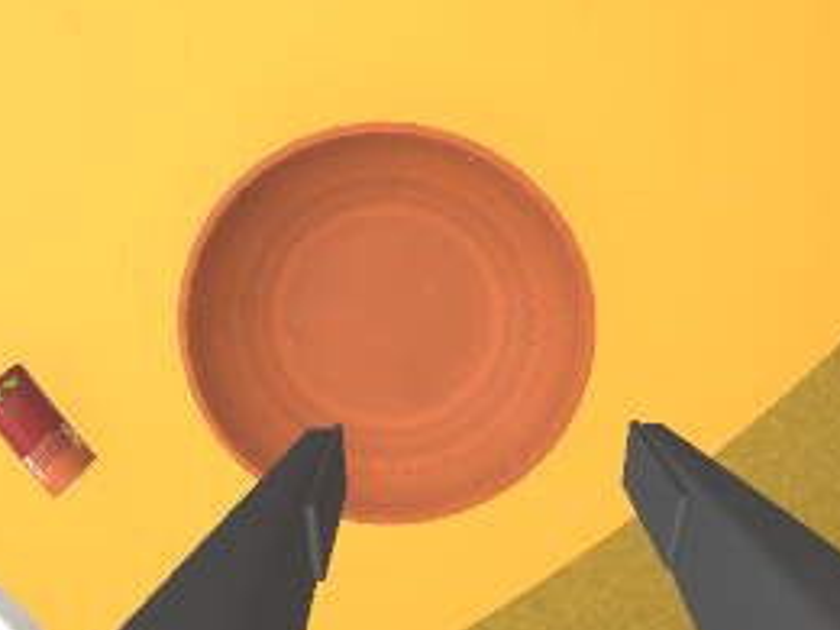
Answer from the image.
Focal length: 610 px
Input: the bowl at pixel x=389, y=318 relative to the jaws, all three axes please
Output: 0.026 m left, 0.004 m up and 0.092 m forward.
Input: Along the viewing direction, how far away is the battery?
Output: Approximately 0.195 m.
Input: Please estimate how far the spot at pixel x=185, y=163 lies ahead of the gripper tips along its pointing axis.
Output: 0.093 m ahead.
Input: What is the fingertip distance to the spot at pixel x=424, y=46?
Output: 0.136 m in a straight line.
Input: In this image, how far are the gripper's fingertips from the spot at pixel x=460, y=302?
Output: The gap is 0.093 m.
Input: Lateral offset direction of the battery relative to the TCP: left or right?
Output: Left!
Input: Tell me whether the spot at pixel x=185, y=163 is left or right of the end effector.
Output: Pretty sure it's left.
